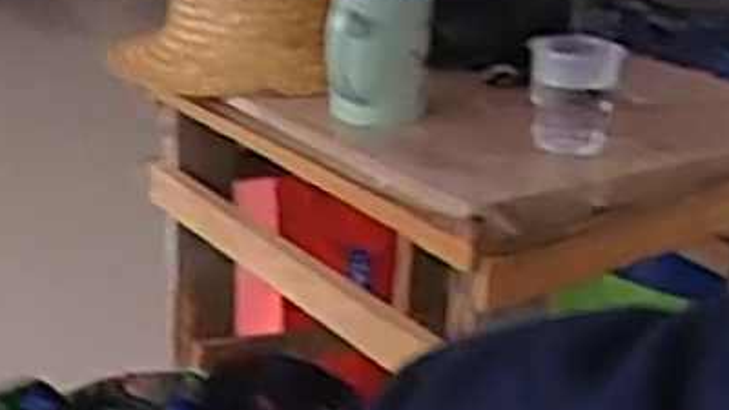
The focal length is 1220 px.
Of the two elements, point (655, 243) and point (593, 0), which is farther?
point (593, 0)

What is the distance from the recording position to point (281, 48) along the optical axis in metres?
1.107

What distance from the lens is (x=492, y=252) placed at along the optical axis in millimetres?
861

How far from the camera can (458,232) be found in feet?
2.766

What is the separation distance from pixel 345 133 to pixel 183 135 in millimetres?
321

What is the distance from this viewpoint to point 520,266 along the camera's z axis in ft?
2.910

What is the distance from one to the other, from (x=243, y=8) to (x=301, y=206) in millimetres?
317

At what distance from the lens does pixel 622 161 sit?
36.88 inches

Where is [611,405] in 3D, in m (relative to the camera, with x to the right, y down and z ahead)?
(0.046, 0.037, 0.228)

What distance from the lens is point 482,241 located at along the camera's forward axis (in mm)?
846

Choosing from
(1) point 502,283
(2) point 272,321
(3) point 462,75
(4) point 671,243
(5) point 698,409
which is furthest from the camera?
(2) point 272,321

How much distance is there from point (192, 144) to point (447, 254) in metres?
0.480

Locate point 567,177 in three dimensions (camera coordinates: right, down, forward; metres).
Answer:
(0.147, -0.020, 0.894)

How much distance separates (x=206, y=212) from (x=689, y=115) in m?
0.465

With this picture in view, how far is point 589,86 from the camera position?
0.933 meters

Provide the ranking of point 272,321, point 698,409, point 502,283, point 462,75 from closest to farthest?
point 698,409 → point 502,283 → point 462,75 → point 272,321

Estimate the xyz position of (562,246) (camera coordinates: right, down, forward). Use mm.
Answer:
(143, 30, 894)

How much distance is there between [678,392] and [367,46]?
0.778 m

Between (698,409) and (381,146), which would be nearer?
(698,409)

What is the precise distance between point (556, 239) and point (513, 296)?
52 millimetres

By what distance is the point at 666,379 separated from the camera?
230 mm

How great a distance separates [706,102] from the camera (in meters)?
1.033

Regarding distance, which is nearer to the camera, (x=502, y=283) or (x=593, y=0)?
(x=502, y=283)
